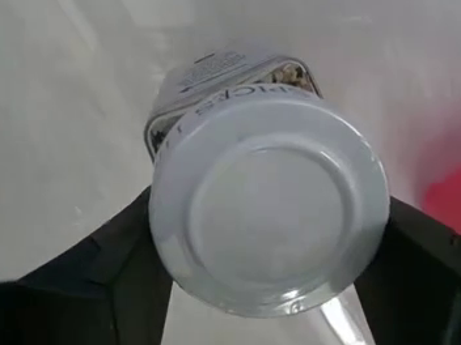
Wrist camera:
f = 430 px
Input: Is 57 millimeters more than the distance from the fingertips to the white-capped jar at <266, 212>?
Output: yes
